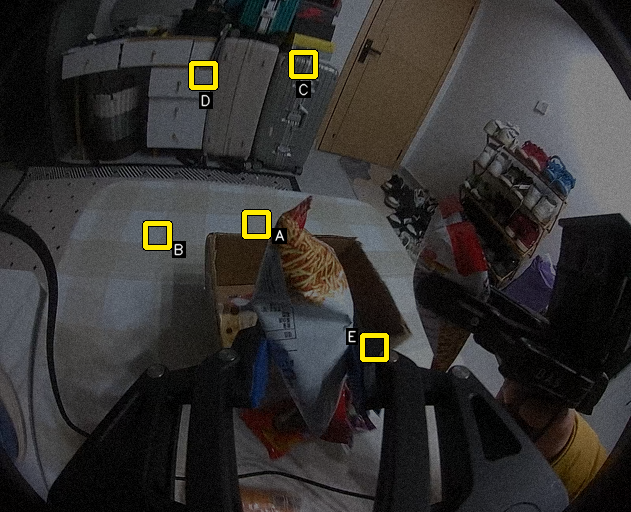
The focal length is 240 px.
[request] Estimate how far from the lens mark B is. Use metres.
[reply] Seen from the camera, mark B lies at a depth of 0.403 meters.
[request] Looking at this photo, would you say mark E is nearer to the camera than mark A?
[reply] yes
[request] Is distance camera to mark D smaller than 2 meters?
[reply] yes
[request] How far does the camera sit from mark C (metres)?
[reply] The camera is separated from mark C by 1.218 meters.
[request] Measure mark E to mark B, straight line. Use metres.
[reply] The real-world distance between mark E and mark B is approximately 0.458 meters.
